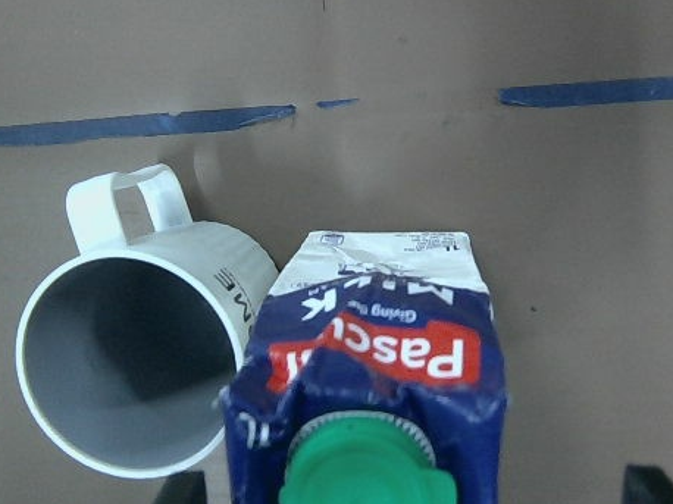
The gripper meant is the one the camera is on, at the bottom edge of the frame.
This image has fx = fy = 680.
jaw tips to the cup at [132, 334] forward along the gripper's pointing direction:
14.6 cm
TCP correction for the cup at [132, 334]:
11.5 cm to the left / 0.1 cm up
